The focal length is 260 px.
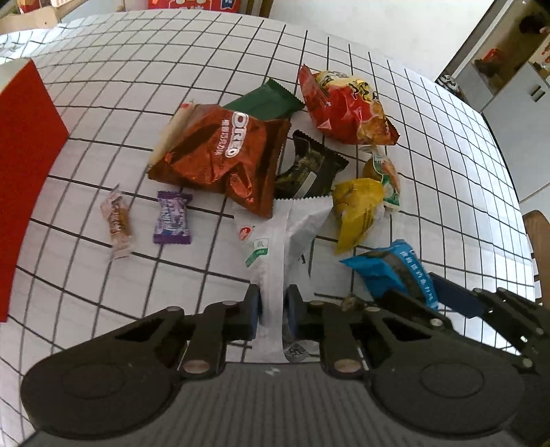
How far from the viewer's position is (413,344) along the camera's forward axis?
0.206ft

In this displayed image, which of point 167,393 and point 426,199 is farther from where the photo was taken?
point 426,199

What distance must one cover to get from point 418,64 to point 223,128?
1160 mm

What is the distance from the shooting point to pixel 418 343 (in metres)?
0.063

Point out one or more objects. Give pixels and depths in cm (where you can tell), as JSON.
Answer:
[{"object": "worktop", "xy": [446, 172], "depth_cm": 27.4}, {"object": "red chip bag", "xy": [343, 103], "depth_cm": 19.0}, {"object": "white packet", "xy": [275, 241]}, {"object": "Oreo bag", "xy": [220, 151], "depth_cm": 17.0}]

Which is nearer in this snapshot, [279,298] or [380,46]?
[279,298]

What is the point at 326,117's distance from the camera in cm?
19.5

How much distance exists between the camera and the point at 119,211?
16.9cm

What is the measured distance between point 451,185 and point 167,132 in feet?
1.089

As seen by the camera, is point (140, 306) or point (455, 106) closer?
point (140, 306)

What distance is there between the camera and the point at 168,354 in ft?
0.225

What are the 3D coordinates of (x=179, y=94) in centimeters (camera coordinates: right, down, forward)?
(-9.9, -14.4, 23.5)

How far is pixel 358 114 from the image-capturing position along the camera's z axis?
202mm

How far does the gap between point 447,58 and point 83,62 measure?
4.193 ft

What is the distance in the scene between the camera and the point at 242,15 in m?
0.325

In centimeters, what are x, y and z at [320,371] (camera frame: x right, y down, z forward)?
(1.2, 3.6, 5.8)

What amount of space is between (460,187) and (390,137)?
0.525 feet

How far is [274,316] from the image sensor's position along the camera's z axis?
11.8 cm
